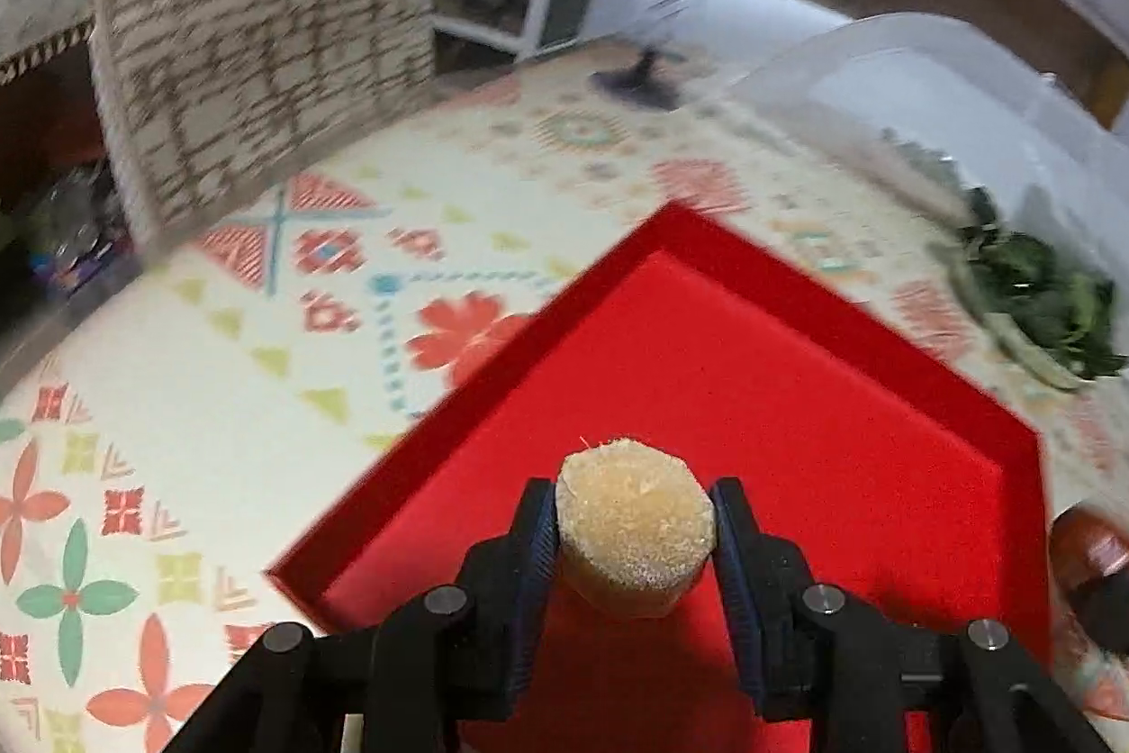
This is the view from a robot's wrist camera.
> Is the breadth of the sugarcane chunk smaller than 1cm? Answer yes or no.
No.
> Camera distance of the flat red square tray?
It's about 24.7cm away.
